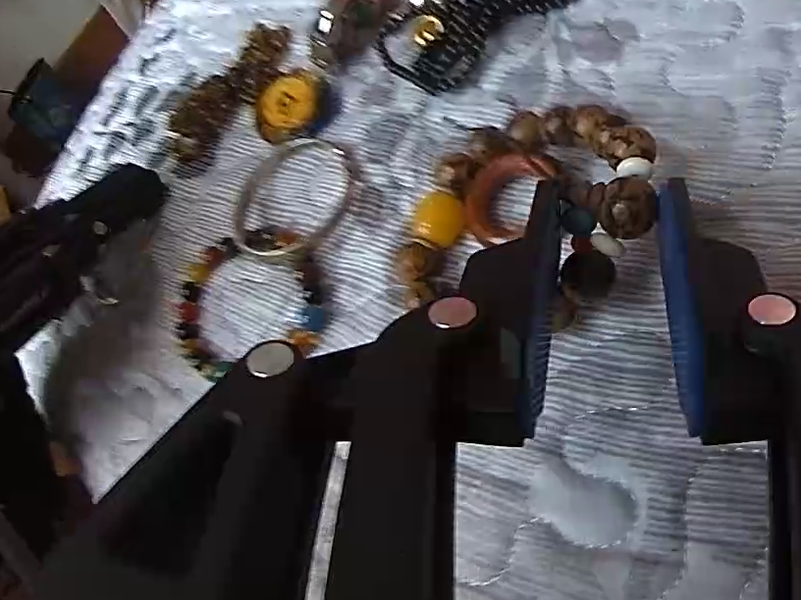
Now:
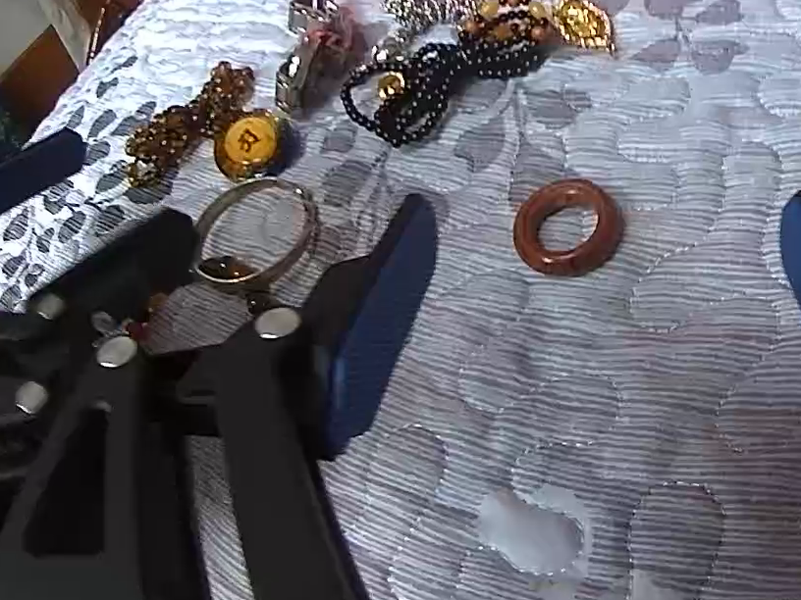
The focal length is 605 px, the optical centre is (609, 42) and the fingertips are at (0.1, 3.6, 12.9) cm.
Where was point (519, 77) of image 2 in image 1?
[560, 11]
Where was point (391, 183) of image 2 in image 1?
[433, 135]
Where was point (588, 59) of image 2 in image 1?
out of view
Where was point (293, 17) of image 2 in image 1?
out of view
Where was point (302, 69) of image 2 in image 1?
[337, 22]
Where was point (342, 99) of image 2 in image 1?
[377, 50]
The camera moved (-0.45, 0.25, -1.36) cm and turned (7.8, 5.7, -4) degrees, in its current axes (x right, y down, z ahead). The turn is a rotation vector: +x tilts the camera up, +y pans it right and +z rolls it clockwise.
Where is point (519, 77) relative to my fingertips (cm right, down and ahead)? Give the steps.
Same point in image 1: (560, 11)
Lens distortion: small
Corrected for the turn = (560, 11) rotated by (-7.8, -5.7, 4) degrees = (498, 88)
Shift in x = 498 - 519 = -21 px
Pixels from centre = 498 - 609 = -111 px
Depth = (focal length * move right - pixels from centre * move ahead) / shift = (605 * (-0.45) - (-111) * (-1.36)) / (-21) = (-272.25 - 150.96) / (-21) = -423.21 / (-21) = 20.2 cm
Right of the camera = (x - centre x) * depth / focal length = (519 - 609) * 20.2 / 605 = -3.0 cm
Down from the camera = (y - centre y) * depth / focal length = (77 - 42) * 20.2 / 605 = 1.2 cm
Offset = (right, down, depth) - fingertips = (-3.0, 1.2, 20.2) - (0.1, 3.6, 12.9) = (-3.1, -2.4, 7.3) cm
Would the fingertips close on that exact spot? no
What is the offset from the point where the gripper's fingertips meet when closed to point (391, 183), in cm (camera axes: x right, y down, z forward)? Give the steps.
Same point in image 1: (433, 135)
Lens distortion: too large to triangulate
Estimated depth ~ 18.3 cm
Right of the camera ~ -7.0 cm
Down from the camera ~ 4.6 cm
Offset = (right, down, depth) - fingertips = (-7.0, 4.6, 18.3) - (0.1, 3.6, 12.9) = (-7.1, 1.0, 5.4) cm
Would the fingertips close on that exact spot? no
